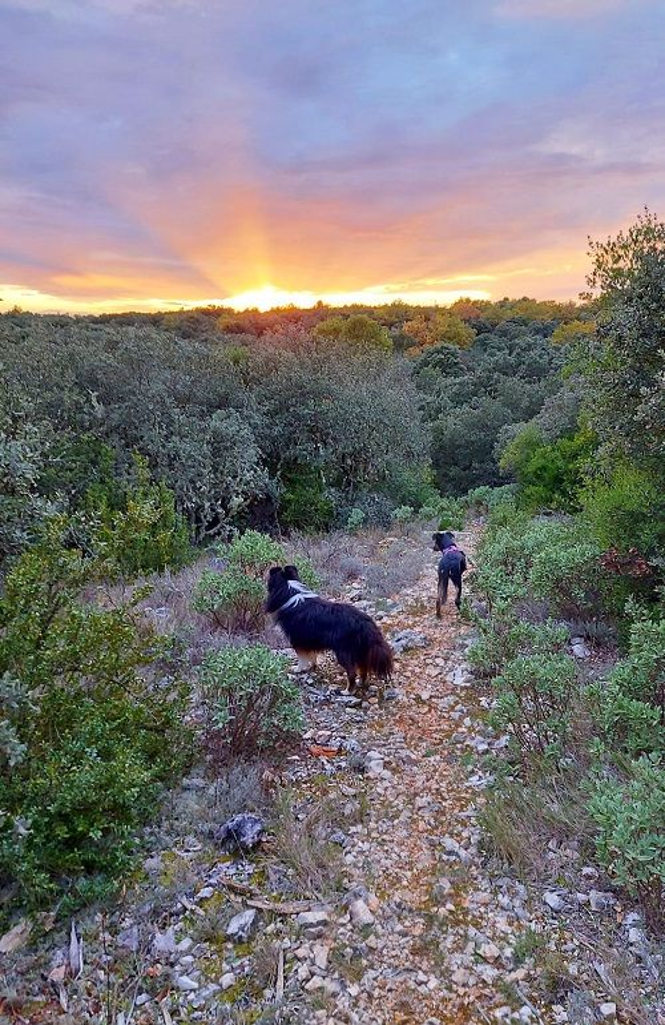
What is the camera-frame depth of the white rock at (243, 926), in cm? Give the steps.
Edge pixels: (227, 924), (254, 924)
Real size across the view ≈ 12.6 cm
Size in the image = 254 - 227 = 27 px
Focal length ≈ 600 px
Depth = focal length · real size / size in the image = 600 · 12.6 / 27 = 280.0 cm
